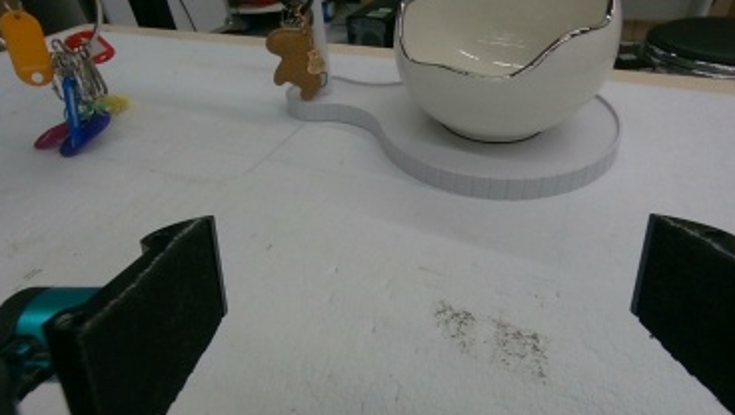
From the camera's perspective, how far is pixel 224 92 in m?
0.409

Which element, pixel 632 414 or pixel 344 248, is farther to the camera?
pixel 344 248

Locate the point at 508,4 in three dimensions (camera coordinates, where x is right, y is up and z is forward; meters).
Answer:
(0.098, 0.140, 0.299)

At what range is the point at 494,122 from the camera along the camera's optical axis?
0.251 m

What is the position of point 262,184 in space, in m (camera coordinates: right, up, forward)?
(-0.068, 0.015, 0.287)

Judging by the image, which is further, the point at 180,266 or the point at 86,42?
the point at 86,42

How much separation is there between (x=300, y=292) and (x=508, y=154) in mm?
153

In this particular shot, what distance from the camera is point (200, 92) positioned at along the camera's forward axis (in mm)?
413

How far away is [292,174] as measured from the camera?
294 millimetres

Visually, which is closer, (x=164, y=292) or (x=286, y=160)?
(x=164, y=292)

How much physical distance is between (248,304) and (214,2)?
2.263 meters

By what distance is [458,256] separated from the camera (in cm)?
22.4

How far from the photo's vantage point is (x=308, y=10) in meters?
0.313

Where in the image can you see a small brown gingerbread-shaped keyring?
[296, 56]

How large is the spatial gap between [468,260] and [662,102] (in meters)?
0.243

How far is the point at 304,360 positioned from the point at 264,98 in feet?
0.889

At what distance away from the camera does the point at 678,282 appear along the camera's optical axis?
7.6cm

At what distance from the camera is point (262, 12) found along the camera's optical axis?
94.30 inches
